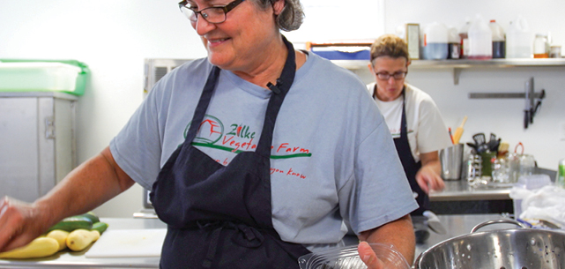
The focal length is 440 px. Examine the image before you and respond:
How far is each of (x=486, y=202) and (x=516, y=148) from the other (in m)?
0.81

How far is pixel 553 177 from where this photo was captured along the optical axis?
3256 millimetres

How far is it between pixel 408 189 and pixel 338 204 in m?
0.16

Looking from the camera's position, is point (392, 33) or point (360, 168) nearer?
point (360, 168)

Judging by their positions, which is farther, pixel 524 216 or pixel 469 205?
pixel 469 205

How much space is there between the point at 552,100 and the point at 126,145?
364 cm

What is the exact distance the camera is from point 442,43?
10.7 ft

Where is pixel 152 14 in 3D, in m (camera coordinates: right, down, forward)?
(-1.06, -0.97, 3.53)

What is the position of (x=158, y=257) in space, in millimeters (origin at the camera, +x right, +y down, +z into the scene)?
(-462, 455, 1636)

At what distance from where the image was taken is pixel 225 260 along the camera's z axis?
96cm

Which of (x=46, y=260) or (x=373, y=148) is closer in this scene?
(x=373, y=148)

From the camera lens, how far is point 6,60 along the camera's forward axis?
3.11 m

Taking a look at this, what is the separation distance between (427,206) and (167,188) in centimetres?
170

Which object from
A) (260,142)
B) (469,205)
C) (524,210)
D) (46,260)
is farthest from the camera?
(469,205)

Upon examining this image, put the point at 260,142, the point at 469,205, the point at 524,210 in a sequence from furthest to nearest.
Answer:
the point at 469,205 > the point at 524,210 > the point at 260,142

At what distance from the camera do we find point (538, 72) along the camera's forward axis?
3625 millimetres

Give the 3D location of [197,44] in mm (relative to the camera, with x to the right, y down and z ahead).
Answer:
(-696, -732, 3555)

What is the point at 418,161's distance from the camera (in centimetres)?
246

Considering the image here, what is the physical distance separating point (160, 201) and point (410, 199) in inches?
22.1

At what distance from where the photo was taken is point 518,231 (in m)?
1.00

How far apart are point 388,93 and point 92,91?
241cm

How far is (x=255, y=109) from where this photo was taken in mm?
1019

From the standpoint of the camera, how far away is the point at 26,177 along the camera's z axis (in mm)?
3026
